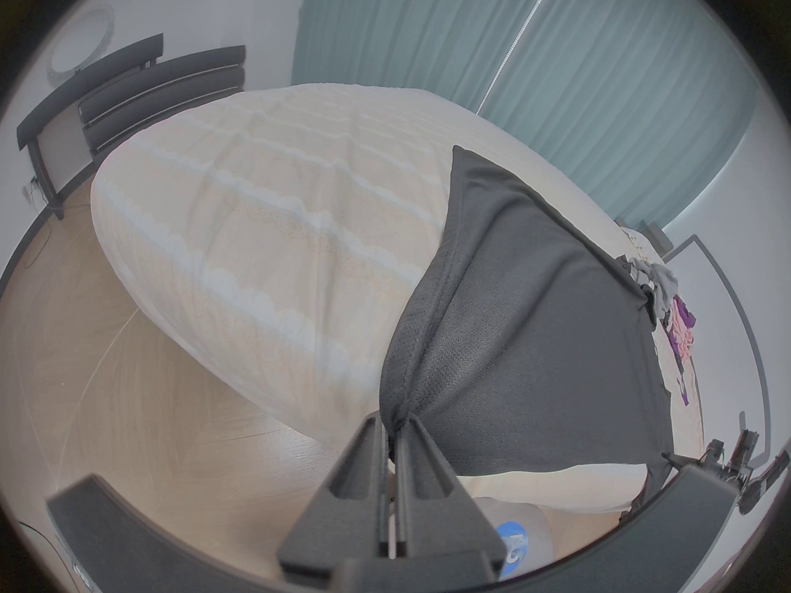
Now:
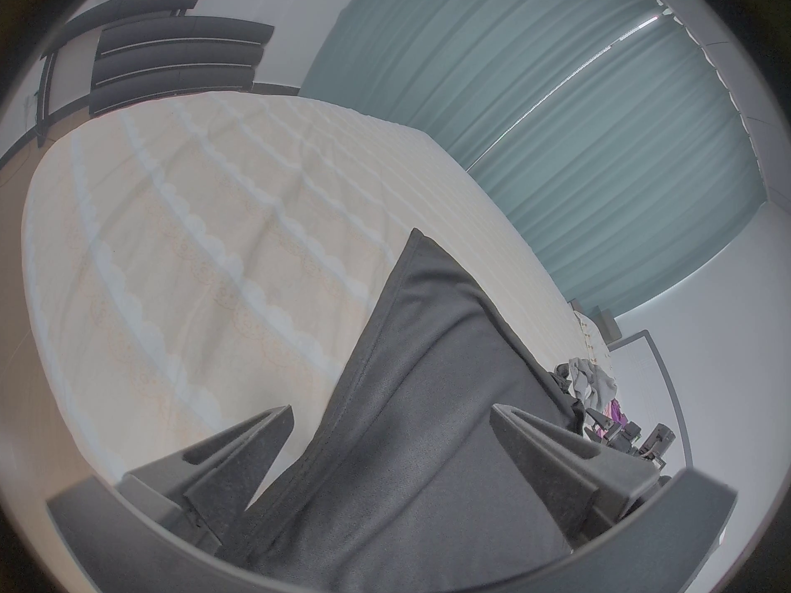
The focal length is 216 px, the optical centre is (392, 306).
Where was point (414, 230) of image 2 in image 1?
[455, 146]
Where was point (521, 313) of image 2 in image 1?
[567, 213]
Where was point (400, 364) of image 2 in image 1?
[483, 217]
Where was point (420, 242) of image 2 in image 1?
[463, 153]
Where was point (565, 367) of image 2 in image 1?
[623, 258]
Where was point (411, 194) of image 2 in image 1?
[439, 130]
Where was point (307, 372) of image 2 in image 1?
[420, 219]
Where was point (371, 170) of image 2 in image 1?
[401, 118]
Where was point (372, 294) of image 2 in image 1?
[444, 181]
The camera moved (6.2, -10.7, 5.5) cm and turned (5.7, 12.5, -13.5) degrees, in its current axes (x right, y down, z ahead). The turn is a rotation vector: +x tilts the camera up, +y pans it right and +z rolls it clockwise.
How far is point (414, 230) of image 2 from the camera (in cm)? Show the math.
Same point in image 1: (455, 146)
Lens distortion: too large to triangulate
Depth by eye ≈ 31.2 cm
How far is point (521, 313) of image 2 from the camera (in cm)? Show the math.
Same point in image 1: (567, 213)
Lens distortion: too large to triangulate
Depth by eye ≈ 46.6 cm
